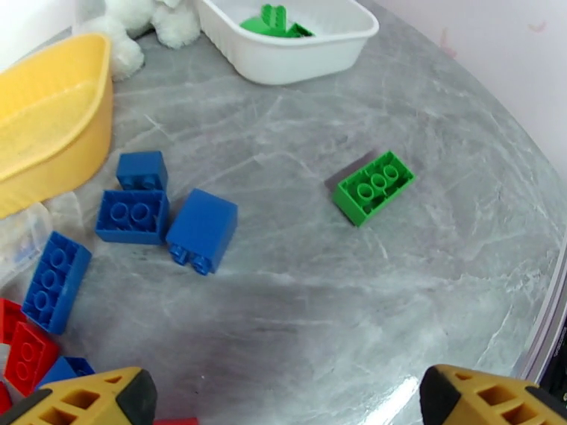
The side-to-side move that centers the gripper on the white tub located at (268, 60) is 20 mm left.
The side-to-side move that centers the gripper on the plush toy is 165 mm left.
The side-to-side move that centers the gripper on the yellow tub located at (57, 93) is 252 mm left.
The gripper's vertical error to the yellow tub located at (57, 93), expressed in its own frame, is 111 mm up.
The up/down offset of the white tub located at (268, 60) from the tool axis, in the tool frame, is 106 mm up.
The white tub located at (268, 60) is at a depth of 239 mm.
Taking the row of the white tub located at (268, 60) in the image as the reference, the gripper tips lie below it.
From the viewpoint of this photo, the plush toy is 214 mm away.
